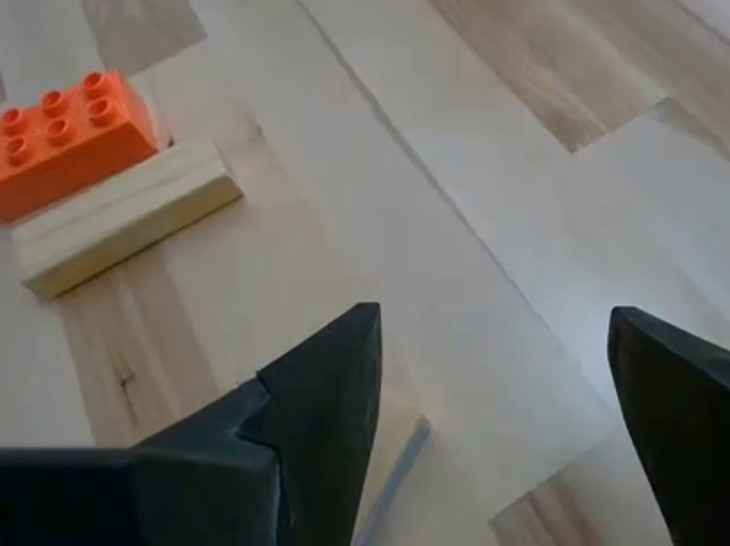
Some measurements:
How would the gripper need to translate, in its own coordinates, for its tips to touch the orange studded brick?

Left 6 in / up 0 in / forward 4 in

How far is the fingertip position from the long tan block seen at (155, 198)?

6 in

